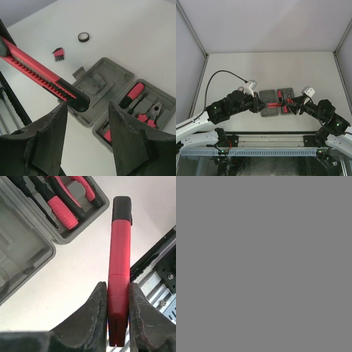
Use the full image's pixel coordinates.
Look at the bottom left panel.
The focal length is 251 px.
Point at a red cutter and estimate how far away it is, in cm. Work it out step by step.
Position in the image: (120, 258)
Edge pixels: (108, 271), (130, 271)
Apparent span = 130 - 108 = 22 px
Physical span ~ 1.4 cm
Depth = focal length * physical span / apparent span = 251 * 1.4 / 22 = 16.0 cm
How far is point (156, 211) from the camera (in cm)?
52.3
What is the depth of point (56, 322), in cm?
36.9
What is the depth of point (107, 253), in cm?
43.8
